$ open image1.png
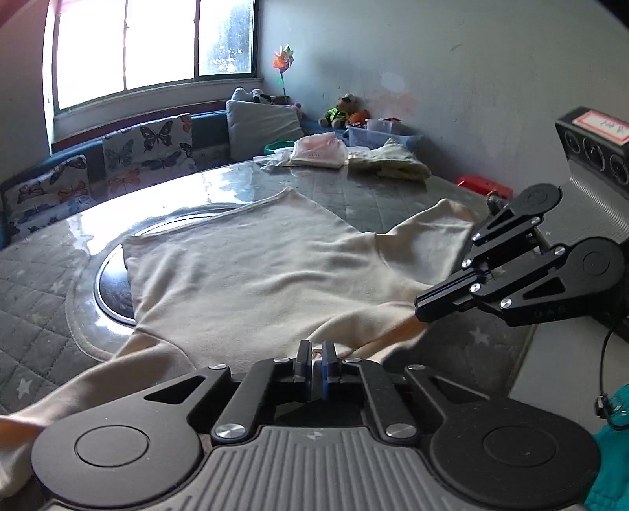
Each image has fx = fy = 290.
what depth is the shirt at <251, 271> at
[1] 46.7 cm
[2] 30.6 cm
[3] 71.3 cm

2

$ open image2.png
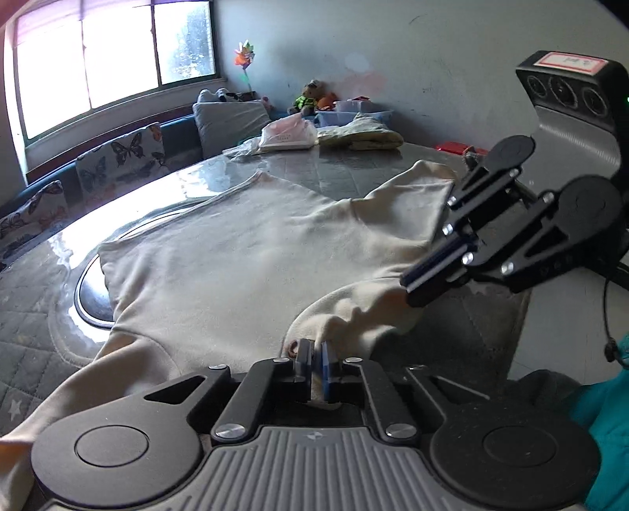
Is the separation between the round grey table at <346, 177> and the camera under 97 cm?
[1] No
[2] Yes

2

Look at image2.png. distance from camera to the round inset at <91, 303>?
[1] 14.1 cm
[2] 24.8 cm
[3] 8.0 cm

2

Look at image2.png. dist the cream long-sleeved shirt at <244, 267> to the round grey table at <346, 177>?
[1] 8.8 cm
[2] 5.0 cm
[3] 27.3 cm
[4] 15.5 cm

3

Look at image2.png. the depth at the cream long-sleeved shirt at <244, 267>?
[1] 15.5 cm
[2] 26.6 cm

2

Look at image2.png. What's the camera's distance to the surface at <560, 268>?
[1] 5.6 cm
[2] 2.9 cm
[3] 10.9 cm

3

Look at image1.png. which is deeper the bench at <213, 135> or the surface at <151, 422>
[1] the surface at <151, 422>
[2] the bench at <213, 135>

2

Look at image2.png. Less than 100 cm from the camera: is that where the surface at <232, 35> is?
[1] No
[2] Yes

1

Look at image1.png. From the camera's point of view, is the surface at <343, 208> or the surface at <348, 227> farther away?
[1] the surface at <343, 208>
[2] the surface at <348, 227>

1

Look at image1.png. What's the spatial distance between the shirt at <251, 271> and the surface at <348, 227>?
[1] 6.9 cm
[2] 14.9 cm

2

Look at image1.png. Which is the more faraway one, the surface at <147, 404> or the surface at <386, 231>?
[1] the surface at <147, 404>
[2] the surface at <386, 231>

2

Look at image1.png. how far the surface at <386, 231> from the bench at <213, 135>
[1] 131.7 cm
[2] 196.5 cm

2

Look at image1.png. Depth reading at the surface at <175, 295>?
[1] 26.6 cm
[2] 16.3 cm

1

